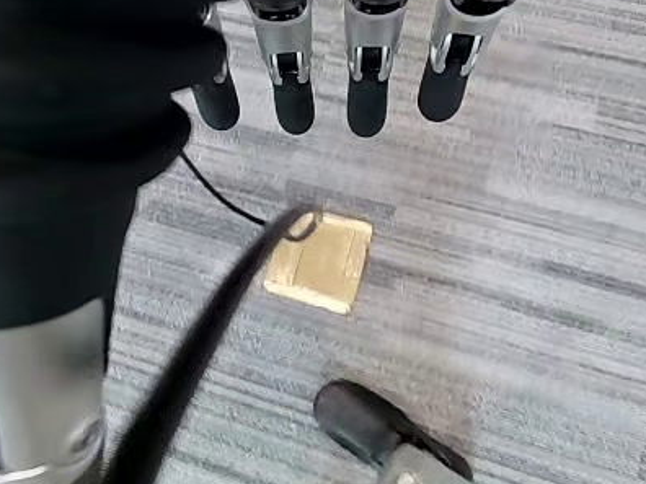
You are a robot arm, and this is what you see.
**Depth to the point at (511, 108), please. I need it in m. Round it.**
0.62

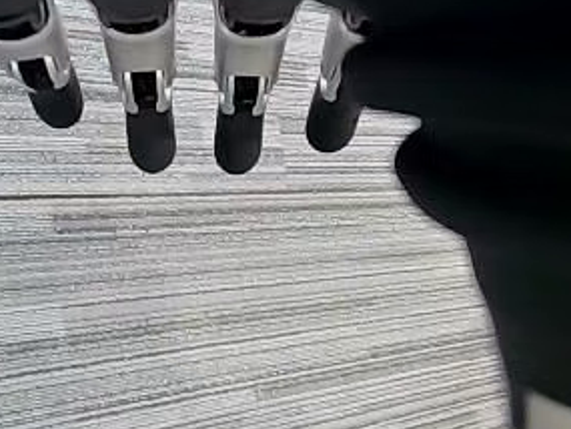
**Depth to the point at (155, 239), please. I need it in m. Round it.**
0.57

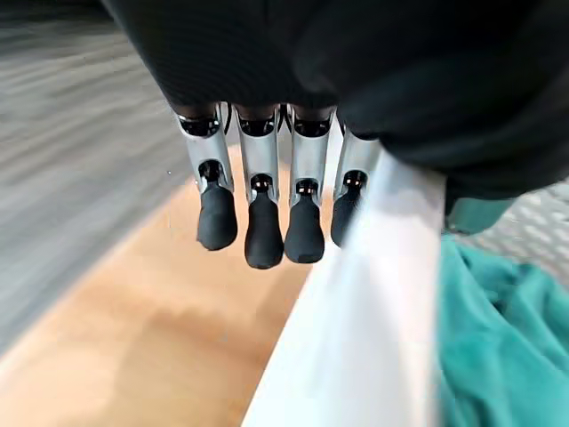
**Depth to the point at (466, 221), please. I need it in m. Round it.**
0.09

